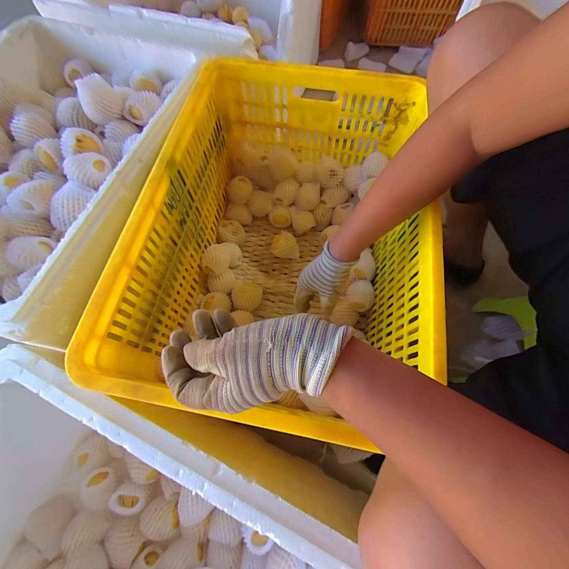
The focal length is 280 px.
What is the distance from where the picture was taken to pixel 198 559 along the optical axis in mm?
445

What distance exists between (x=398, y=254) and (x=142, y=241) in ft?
1.326

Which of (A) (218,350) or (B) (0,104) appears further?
(B) (0,104)

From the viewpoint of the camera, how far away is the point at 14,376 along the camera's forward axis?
31.8 cm

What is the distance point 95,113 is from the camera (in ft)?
1.675

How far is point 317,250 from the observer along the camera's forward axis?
2.316ft

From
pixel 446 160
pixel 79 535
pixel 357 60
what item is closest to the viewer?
pixel 446 160

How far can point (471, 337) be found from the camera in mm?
623

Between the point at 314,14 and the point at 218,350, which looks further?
the point at 314,14

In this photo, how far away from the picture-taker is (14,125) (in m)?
0.507

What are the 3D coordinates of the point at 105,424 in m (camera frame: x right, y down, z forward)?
(-0.192, 0.150, 0.300)

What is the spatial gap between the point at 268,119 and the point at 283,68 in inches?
4.31

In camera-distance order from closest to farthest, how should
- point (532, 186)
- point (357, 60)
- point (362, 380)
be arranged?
point (362, 380), point (532, 186), point (357, 60)

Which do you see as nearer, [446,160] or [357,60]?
[446,160]

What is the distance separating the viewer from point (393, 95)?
0.526m

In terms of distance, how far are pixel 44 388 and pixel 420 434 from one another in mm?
380

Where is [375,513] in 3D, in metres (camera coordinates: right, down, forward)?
(0.072, 0.180, 0.220)

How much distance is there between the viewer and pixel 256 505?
274mm

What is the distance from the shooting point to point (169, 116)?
0.474 metres

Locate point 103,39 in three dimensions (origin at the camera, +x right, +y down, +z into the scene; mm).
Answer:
(-371, -501, 573)

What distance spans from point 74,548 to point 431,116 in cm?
78.7

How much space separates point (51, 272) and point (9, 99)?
454mm

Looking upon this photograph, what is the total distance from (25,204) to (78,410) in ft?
1.161
